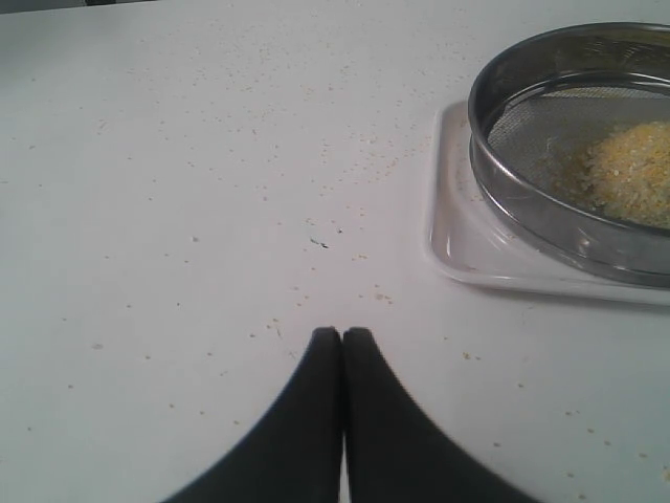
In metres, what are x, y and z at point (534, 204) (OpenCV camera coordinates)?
(0.110, -0.013, 0.285)

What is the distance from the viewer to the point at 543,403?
0.243 meters

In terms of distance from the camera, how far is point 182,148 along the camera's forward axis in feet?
1.400

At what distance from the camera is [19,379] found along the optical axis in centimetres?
27.9

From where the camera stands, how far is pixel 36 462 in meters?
0.245

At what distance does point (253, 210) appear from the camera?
36.1 cm

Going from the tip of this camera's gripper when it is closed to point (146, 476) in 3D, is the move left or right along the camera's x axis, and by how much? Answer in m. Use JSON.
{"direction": "left", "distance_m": 0.087}

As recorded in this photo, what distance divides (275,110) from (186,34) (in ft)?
0.703

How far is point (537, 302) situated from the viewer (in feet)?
0.934

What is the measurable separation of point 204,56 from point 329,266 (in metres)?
0.335

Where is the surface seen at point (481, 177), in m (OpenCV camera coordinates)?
(0.095, -0.033, 0.332)

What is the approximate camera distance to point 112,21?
25.19 inches

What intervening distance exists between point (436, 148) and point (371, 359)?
29.9cm

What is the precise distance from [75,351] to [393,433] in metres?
0.265

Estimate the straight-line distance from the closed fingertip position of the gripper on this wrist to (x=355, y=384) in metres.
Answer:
0.030

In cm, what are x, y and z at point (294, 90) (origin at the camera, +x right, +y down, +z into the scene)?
(-3.6, -12.7, 47.7)

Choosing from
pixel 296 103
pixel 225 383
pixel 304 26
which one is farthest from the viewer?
pixel 304 26

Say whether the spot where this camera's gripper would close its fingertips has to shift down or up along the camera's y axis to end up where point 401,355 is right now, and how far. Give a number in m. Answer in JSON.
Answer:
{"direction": "down", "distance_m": 0.034}

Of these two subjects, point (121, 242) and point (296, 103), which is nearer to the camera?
point (121, 242)

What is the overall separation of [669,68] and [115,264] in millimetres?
414

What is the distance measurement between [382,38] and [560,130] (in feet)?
0.755

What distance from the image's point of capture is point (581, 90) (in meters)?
0.406

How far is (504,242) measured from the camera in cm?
31.6

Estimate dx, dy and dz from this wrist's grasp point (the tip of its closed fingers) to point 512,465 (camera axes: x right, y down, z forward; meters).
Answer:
(0.076, 0.071, 0.105)

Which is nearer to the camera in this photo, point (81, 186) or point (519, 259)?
point (519, 259)

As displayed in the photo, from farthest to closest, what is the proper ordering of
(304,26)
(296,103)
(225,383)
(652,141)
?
(304,26) > (296,103) > (652,141) > (225,383)
